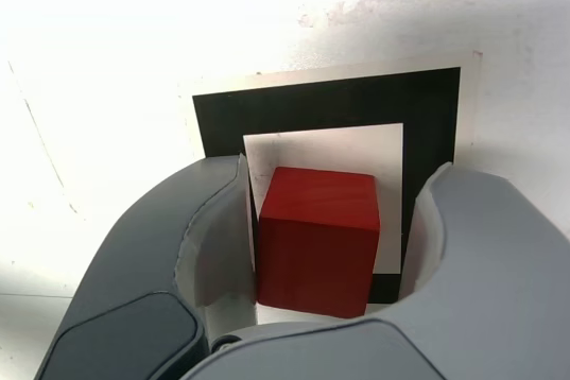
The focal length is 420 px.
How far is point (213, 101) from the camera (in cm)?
16.5
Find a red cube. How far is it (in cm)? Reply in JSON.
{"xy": [320, 218], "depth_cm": 13.5}
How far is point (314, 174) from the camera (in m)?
0.165
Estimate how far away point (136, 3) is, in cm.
15.4
